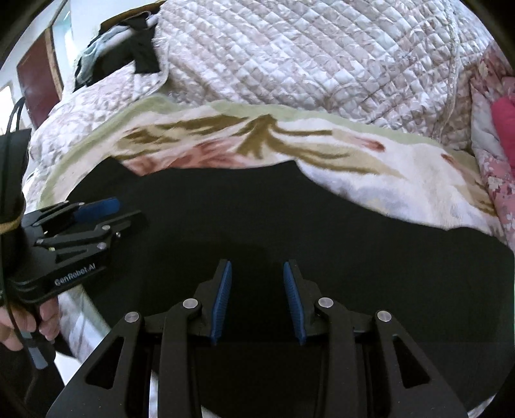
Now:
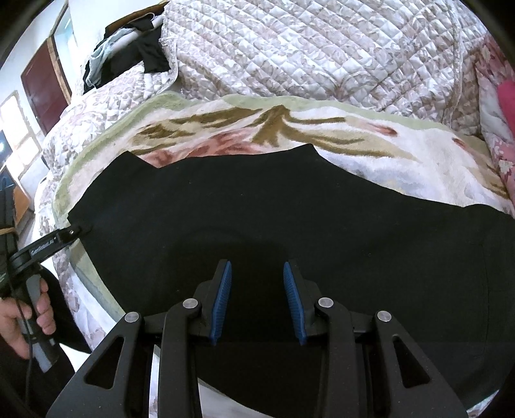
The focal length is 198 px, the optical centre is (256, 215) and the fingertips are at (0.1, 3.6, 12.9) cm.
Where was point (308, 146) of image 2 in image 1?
[291, 163]
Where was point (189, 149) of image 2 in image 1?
[172, 157]
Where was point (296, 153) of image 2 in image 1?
[279, 169]
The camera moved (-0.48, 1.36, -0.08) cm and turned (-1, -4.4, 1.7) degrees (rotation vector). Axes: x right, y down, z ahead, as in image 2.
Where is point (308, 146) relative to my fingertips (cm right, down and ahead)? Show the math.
In image 1: (291, 163)
Lens distortion: too large to triangulate
Estimated depth ≈ 20.4 cm
Right of the camera ≈ 5.8 cm
Down from the camera ≈ -7.6 cm
Offset = (right, down, depth) - fingertips = (5.8, -7.6, 20.4) - (0.1, 3.6, 12.9) = (5.7, -11.2, 7.5) cm
If I closed now, would that point be between the fingertips? no
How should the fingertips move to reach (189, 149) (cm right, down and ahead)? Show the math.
In image 1: (172, 157)
Lens distortion: small
Without the rotation = (172, 157) rotated by (1, 4.4, -1.7) degrees = (187, 157)
Shift in y = 157 - 149 = 8 px, too small to triangulate
Estimated depth ≈ 31.8 cm
Right of the camera ≈ -11.7 cm
Down from the camera ≈ -11.5 cm
Offset = (right, down, depth) - fingertips = (-11.7, -11.5, 31.8) - (0.1, 3.6, 12.9) = (-11.8, -15.1, 18.9) cm
If I closed now, would that point be between the fingertips? no
